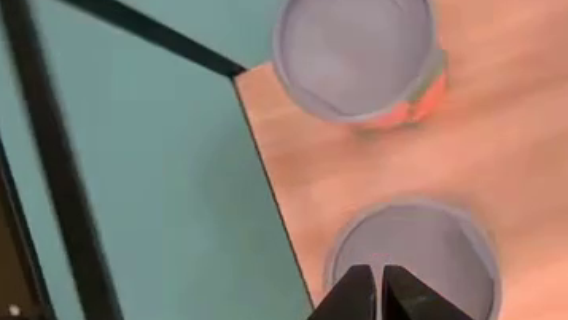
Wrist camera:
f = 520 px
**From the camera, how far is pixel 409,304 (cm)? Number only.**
8.2

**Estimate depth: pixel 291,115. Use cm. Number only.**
25.8

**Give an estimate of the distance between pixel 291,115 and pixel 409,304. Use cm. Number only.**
18.3

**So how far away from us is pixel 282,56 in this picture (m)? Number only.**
0.204

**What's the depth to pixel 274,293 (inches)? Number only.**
11.9

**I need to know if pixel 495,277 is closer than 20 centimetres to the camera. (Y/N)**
Y.

